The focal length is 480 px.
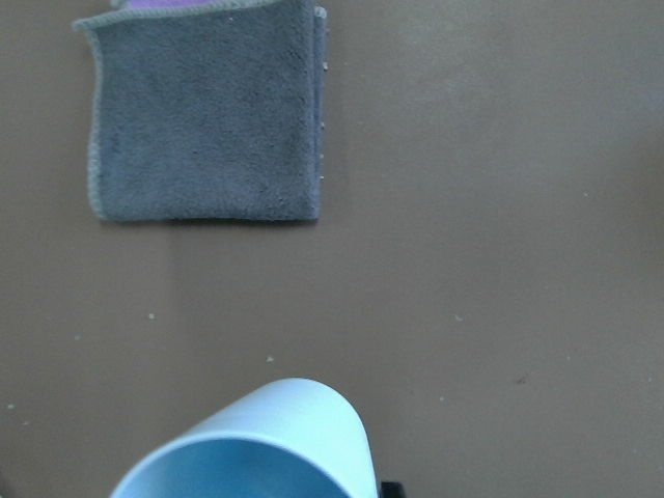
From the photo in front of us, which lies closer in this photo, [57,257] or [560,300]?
[560,300]

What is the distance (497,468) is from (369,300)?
107 millimetres

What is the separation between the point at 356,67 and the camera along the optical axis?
0.27 metres

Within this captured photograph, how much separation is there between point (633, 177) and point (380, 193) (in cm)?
13.1

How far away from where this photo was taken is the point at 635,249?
24.6cm

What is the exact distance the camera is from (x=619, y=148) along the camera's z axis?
0.25 metres

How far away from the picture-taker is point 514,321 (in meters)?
0.25

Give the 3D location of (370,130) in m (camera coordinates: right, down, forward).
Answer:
(0.021, -0.064, 0.262)

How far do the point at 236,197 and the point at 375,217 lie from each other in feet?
0.24

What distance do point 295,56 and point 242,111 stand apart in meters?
0.04

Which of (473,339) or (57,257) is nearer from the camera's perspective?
(473,339)

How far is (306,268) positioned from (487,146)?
116mm

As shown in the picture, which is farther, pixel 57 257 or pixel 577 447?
pixel 57 257

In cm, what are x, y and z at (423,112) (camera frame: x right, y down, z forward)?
(4.9, -7.3, 26.0)

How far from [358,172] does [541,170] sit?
0.10 metres

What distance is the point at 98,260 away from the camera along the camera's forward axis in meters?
0.27

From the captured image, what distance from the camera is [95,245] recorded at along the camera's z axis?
0.888 ft

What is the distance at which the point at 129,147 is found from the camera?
0.26m

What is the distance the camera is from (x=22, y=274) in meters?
0.27

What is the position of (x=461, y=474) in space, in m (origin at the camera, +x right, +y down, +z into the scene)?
(0.065, 0.116, 0.246)

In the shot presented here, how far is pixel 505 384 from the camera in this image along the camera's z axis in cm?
24.7
